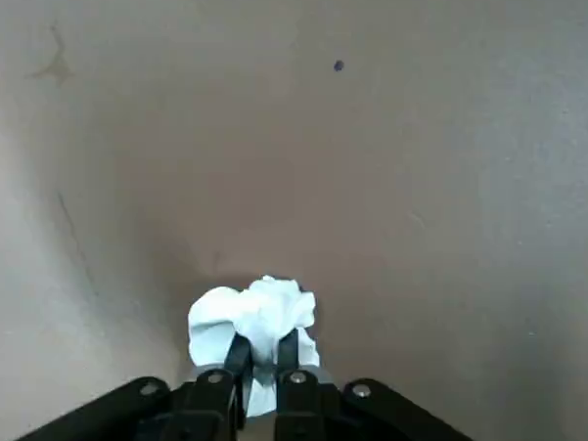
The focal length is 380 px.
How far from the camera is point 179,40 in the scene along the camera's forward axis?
12.9 centimetres

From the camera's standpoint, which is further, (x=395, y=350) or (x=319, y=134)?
(x=395, y=350)

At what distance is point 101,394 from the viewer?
17.4 cm

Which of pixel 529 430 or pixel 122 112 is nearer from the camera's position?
pixel 122 112

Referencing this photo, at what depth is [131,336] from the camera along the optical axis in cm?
16.5

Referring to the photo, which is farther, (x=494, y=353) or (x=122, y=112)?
(x=494, y=353)

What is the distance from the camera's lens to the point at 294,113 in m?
0.139

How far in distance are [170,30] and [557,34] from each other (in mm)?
134

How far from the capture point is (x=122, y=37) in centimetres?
12.7

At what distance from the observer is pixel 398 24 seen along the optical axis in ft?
0.430

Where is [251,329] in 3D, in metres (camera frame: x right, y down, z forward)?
(-0.016, 0.042, 0.146)

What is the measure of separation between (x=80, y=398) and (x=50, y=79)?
0.141 metres

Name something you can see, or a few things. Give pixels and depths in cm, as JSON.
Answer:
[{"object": "modeling clay sample", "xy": [257, 314], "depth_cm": 15.0}]

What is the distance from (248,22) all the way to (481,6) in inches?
3.14

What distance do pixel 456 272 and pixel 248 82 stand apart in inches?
4.54

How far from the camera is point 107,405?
9.5 cm

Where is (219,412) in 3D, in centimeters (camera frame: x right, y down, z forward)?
(-1.9, 4.8, 9.3)

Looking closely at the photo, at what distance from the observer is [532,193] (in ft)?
0.503
